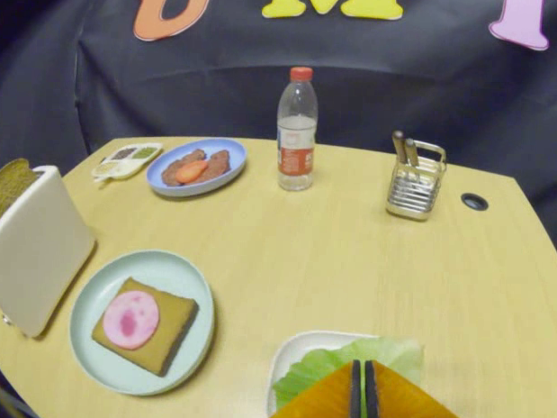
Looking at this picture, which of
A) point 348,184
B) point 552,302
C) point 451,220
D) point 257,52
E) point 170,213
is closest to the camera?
point 552,302

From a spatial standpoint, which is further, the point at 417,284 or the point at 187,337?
the point at 417,284

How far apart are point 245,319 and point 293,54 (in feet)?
2.253

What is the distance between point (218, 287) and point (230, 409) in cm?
16.5

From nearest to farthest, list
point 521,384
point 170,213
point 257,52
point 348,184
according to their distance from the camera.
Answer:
1. point 521,384
2. point 170,213
3. point 348,184
4. point 257,52

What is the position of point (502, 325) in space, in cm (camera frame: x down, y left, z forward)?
(15.5, -25.0, 23.4)

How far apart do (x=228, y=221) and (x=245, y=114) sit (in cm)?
46.9

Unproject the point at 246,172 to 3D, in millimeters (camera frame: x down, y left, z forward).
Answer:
(-82, 67, 572)

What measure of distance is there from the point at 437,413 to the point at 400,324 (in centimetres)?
21.9

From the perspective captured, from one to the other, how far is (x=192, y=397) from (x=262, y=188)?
0.392 metres

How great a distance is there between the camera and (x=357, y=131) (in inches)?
28.22

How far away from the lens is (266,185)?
526 mm

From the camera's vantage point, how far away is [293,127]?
42.6 centimetres

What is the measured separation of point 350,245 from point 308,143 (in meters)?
0.195

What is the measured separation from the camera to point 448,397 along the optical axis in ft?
0.595

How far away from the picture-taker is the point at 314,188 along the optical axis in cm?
50.9

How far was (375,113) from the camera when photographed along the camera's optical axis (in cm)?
67.2

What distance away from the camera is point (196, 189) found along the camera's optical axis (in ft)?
1.607

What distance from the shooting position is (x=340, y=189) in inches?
19.76

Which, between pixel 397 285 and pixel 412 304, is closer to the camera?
pixel 412 304

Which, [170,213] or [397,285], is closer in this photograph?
[397,285]

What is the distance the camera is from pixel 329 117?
71.8 cm

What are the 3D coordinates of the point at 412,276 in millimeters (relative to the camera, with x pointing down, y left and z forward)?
(95, -164, 322)
